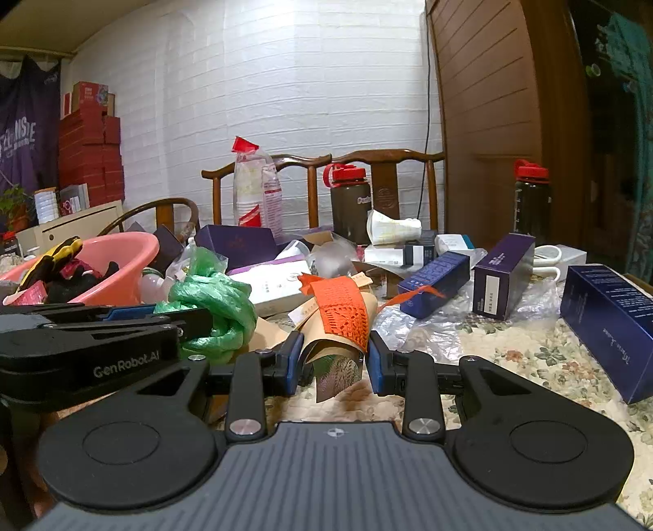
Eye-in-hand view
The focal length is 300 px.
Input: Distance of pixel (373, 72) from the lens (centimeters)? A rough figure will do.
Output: 120 cm.
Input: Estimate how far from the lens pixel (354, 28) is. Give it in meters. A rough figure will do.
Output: 1.11 m.
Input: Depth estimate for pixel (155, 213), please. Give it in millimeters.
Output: 1377 mm.
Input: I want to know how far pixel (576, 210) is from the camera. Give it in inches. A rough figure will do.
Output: 22 in.
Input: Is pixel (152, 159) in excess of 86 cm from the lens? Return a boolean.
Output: True
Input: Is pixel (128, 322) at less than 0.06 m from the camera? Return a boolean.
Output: False
